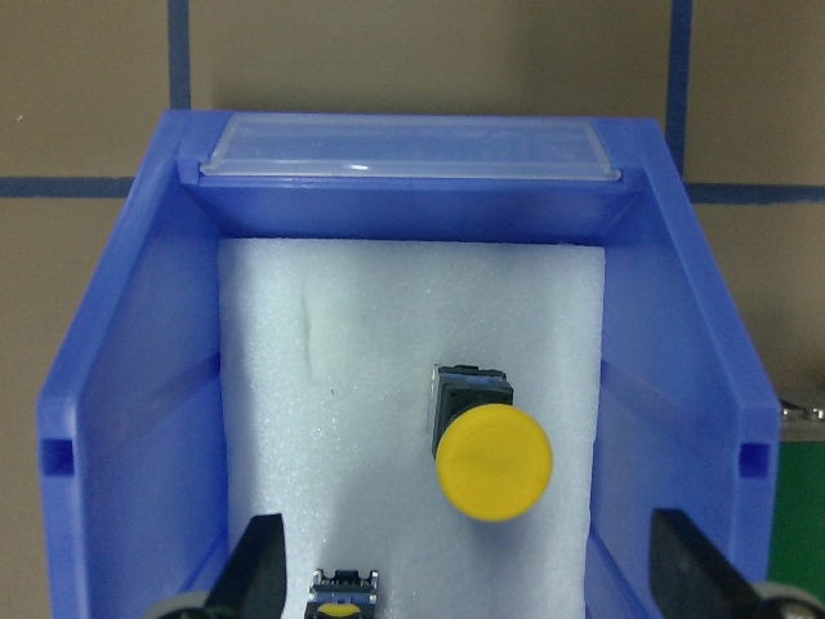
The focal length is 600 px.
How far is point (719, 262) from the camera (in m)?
0.298
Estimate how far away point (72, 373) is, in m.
0.166
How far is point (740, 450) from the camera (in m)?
0.165
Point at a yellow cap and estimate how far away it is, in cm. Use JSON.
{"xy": [494, 457], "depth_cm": 19.5}
